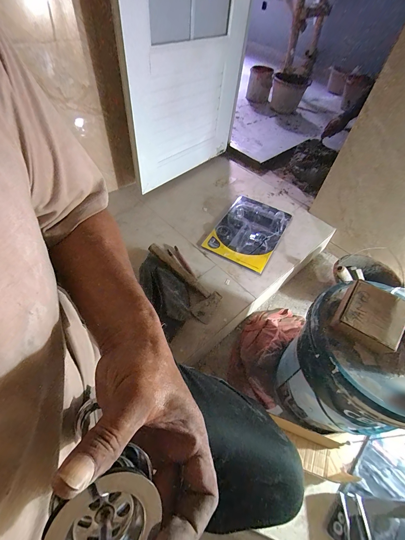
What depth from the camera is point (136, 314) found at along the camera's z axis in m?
0.24

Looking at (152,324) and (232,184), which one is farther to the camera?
(232,184)

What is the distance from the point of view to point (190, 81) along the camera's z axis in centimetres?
112.3

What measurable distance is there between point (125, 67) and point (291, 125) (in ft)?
4.04

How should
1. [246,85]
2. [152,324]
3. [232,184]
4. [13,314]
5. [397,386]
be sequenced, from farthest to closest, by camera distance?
[246,85], [232,184], [397,386], [152,324], [13,314]

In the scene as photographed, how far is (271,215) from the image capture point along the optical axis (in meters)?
1.10

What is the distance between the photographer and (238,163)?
140.8cm

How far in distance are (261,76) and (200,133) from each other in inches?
47.00

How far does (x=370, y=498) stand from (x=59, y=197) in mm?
950

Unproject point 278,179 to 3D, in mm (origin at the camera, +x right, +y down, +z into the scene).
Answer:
(404, -485, 1335)

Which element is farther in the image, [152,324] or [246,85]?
[246,85]

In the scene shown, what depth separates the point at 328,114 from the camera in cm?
201.6

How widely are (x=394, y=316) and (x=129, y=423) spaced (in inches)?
21.50

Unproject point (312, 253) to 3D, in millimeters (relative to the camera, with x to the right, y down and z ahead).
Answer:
(483, -75, 1097)

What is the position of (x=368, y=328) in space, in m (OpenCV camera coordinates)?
(0.328, 0.115, 0.493)

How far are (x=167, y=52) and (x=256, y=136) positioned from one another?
69.1 centimetres

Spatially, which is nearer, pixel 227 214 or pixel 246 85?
pixel 227 214

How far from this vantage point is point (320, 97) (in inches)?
83.10

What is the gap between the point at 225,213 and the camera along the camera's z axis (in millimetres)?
1138

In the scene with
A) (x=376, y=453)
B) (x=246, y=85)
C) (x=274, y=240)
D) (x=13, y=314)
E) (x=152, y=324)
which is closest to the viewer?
(x=13, y=314)

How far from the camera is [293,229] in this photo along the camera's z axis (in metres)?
1.11

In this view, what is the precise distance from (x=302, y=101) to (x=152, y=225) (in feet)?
6.75

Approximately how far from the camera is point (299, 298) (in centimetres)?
104.5
